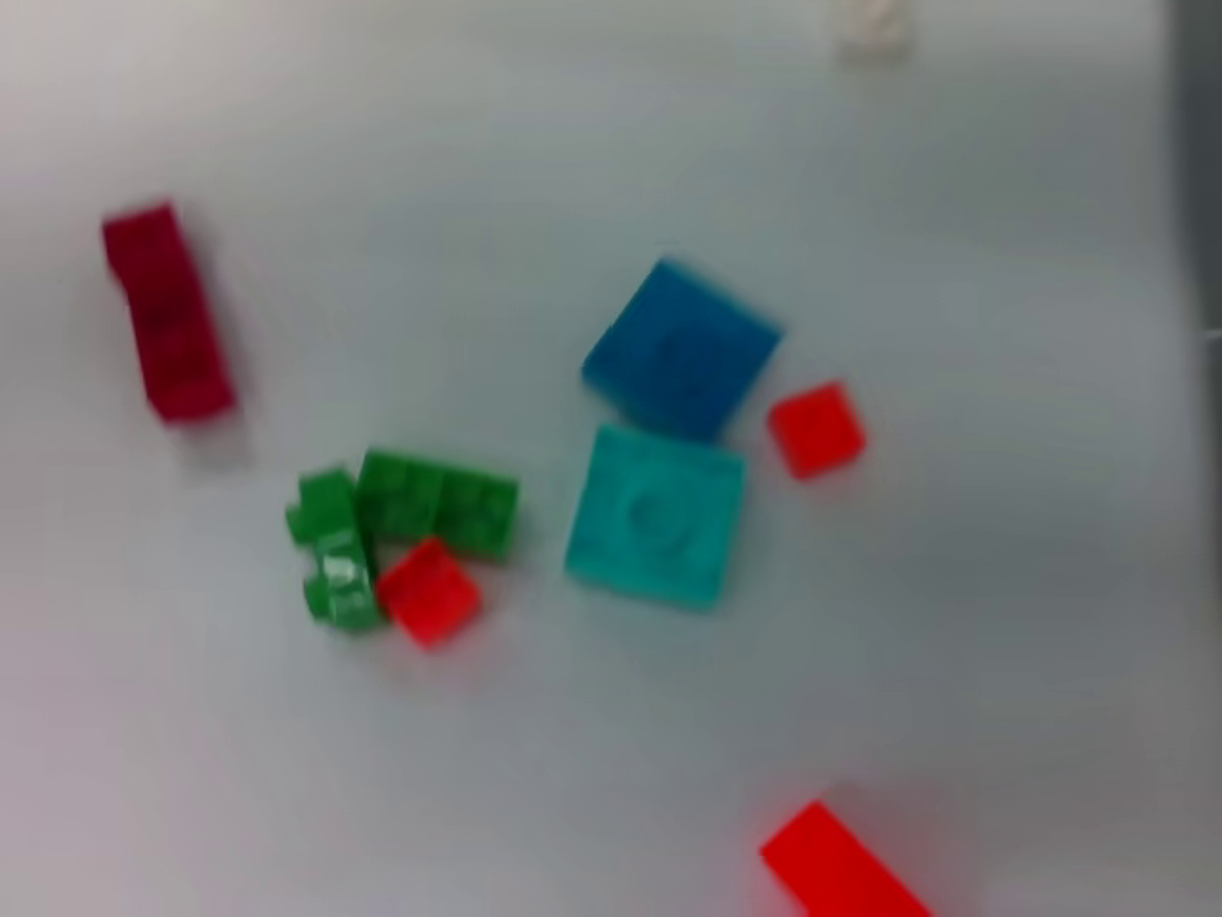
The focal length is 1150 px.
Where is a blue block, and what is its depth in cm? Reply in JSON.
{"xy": [680, 354], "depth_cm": 24.7}
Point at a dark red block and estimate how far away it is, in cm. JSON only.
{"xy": [188, 390], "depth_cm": 23.9}
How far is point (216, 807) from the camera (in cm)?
22.0
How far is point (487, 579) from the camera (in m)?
0.238
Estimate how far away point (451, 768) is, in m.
0.225
